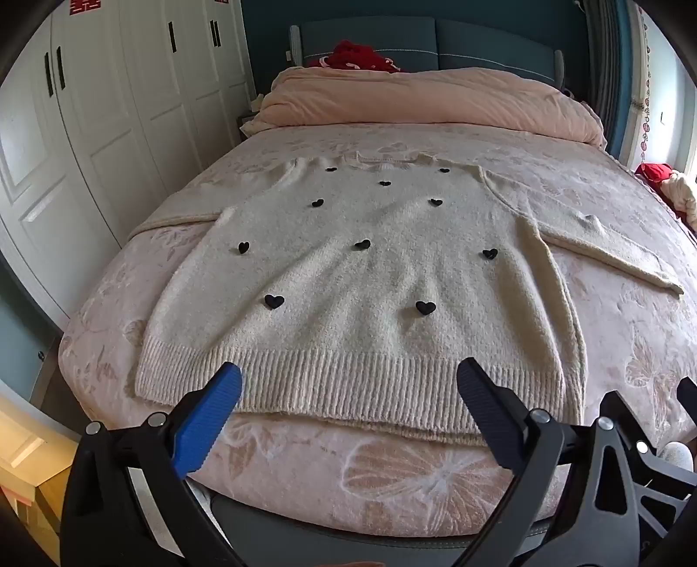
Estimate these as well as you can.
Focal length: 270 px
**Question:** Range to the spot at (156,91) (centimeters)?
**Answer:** I'd estimate 80.2 centimeters.

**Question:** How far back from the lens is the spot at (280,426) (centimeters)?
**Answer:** I'd estimate 19.6 centimeters.

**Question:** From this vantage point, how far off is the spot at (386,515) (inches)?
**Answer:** It's roughly 5.6 inches from the lens.

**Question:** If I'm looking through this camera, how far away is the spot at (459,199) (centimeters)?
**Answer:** Depth: 40.6 centimeters.

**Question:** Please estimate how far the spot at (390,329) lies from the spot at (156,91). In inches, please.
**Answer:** I'd say 58.9 inches.

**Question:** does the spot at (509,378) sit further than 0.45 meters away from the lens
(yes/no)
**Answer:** no

